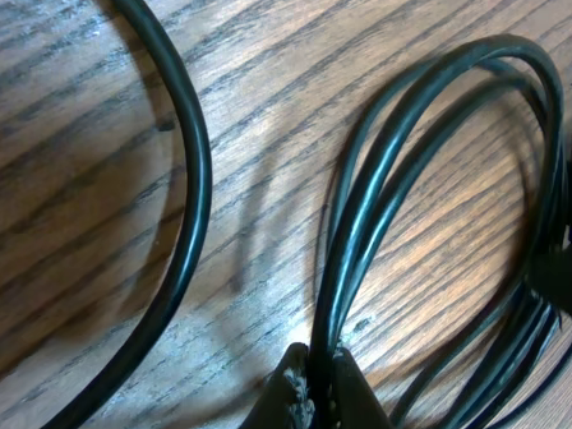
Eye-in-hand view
Q1. Pixel (337, 123) is less than 20 cm from camera, true? Write 1 for yes and 0 for no.
A1. 1

Q2. I'd like the distance from the camera to pixel (226, 202).
A2. 10.6 cm

Q3. Answer this for the image: pixel (125, 226) closer to the camera than pixel (278, 340)? Write 1 for yes and 0 for no.
A3. 1

Q4. closer to camera: pixel (257, 82) or pixel (413, 427)?
A4. pixel (257, 82)

Q5. depth of pixel (229, 130)
A5. 10.2 cm

Q6. For the log: distance between pixel (226, 202) and pixel (337, 123)?
A6. 3.8 cm

